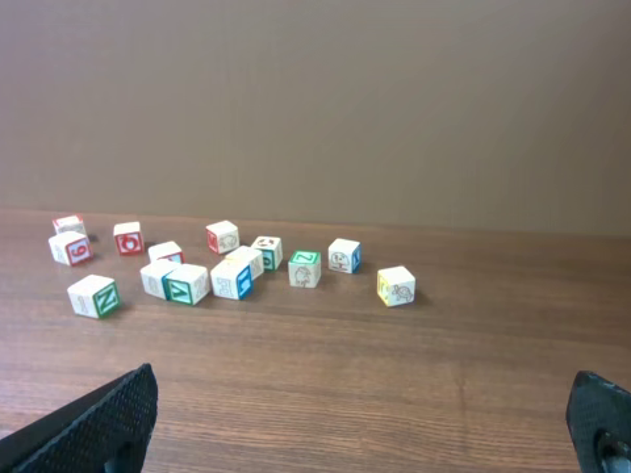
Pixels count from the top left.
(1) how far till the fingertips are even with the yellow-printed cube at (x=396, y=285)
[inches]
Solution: 12.1 in
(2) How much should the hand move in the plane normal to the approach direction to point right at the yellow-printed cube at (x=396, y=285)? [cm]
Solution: right by 3.2 cm and down by 15.9 cm
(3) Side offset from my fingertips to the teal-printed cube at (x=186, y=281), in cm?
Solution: left by 18.2 cm
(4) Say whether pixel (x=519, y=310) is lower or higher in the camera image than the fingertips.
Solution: higher
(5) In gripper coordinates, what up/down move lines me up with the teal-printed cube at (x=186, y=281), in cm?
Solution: down by 15.1 cm
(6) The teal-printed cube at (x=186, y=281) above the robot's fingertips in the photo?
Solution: yes
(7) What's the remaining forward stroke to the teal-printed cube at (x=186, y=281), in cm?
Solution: 30.1 cm
